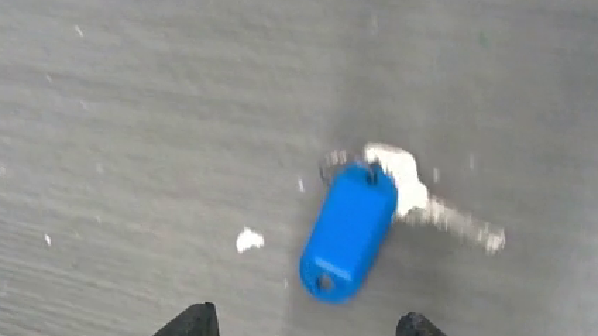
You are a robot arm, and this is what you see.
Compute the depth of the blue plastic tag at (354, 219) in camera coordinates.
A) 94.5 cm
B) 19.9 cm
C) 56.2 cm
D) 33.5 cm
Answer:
B)
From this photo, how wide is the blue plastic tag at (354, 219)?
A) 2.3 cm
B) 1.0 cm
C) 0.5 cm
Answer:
A)
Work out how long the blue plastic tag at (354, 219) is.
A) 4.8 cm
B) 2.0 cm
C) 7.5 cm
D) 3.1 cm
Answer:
A)
